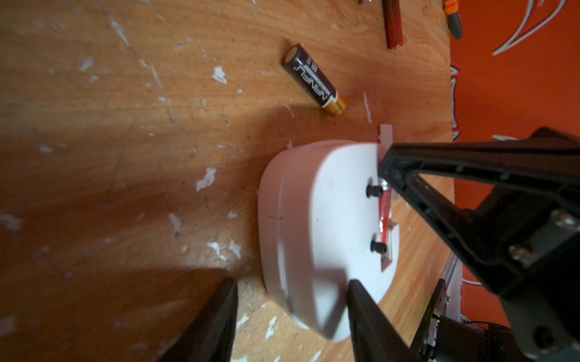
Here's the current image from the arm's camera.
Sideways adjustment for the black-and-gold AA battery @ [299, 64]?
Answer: 0.3 centimeters right
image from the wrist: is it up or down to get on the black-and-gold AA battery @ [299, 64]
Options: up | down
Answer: up
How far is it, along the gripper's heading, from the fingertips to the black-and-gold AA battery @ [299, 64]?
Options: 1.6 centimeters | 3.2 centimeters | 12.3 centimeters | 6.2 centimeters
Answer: 6.2 centimeters
